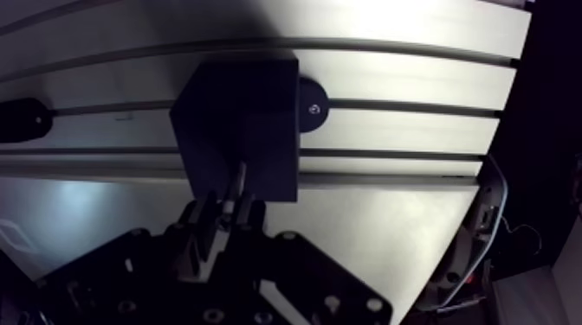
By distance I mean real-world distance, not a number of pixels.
- Please compute the straight-line distance between point (520, 94) and point (158, 71).
- 145.4 cm.
- Compute the depth of point (158, 71) in camera coordinates.
- 24.1 cm.
- Estimate depth: point (380, 84).
- 23.8 cm.
- Give me the direct distance from point (136, 92) to point (359, 122).
- 18.8 cm.
- Quick one: depth of point (294, 137)?
- 19.2 cm.
- For this image, determine the depth of point (48, 29).
- 21.0 cm.
- Camera-to-point (520, 94) range?
- 114.9 cm.
